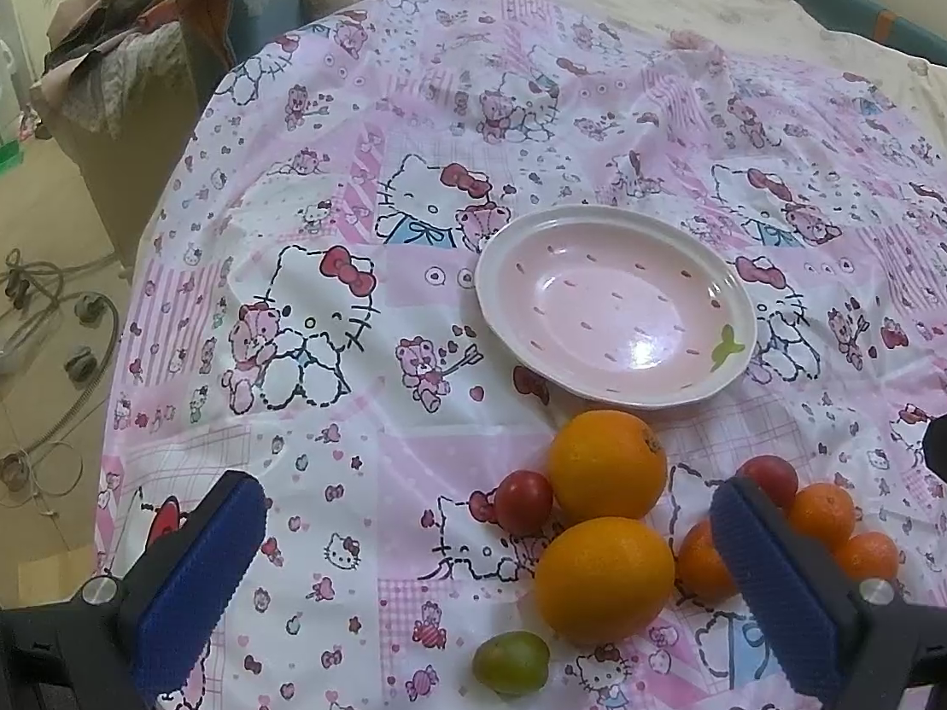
the depth move for the pink plate seen at (609, 301) to reach the red tomato seen at (523, 502), relative to the camera, is closer
The way the red tomato seen at (523, 502) must go, vertically in the frame, to land at the pink plate seen at (609, 301) is up.
Toward the pink cartoon-print cloth seen at (305, 340), the red tomato seen at (523, 502) must move in the image in this vertical direction: up.
